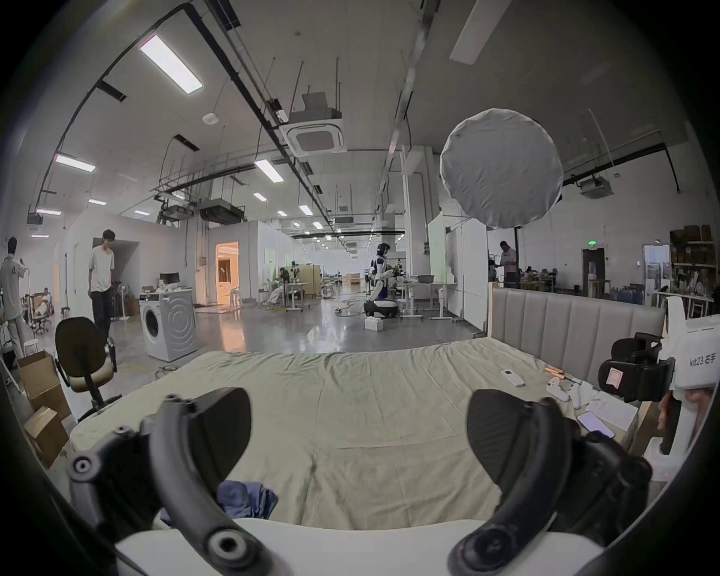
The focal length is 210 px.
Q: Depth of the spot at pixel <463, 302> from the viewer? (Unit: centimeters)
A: 358 cm
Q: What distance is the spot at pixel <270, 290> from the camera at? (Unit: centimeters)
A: 679 cm
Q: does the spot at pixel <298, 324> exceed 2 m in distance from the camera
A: yes
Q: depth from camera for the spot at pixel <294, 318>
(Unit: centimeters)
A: 465 cm
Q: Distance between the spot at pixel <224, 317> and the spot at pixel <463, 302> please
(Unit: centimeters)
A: 556 cm
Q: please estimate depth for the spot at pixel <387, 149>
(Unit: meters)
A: 6.09 m
